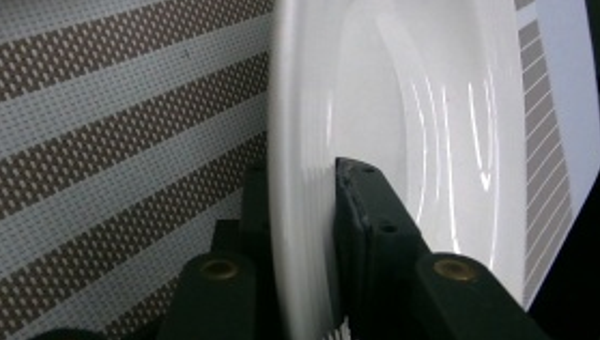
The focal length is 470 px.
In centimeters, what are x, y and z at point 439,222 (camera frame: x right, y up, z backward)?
(5.7, -2.2, -19.8)

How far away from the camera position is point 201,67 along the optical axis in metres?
0.130

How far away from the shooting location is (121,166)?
0.112 meters

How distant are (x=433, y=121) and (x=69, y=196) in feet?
0.439

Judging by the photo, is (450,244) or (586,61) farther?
(586,61)

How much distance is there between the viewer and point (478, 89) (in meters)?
0.188

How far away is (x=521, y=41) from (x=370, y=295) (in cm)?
27.3

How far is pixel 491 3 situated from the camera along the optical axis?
0.181m

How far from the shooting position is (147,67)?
0.390 ft

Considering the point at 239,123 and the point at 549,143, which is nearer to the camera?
the point at 239,123

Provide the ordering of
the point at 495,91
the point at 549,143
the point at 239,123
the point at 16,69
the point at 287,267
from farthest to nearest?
the point at 549,143 → the point at 495,91 → the point at 239,123 → the point at 16,69 → the point at 287,267

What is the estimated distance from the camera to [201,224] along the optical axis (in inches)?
5.02

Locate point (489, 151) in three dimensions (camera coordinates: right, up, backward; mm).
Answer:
(77, 8, -196)

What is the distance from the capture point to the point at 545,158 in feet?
1.046

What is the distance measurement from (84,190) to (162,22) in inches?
1.94

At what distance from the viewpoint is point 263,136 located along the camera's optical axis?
146 millimetres

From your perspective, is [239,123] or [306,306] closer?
[306,306]

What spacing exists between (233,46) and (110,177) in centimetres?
5.5

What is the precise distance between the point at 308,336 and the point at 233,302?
1.7cm

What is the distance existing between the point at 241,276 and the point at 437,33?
0.137m

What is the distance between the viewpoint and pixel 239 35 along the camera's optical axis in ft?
0.463

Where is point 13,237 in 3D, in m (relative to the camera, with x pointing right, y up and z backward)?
(-0.061, -0.014, -0.095)

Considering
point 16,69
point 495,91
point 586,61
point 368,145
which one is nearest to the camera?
point 16,69
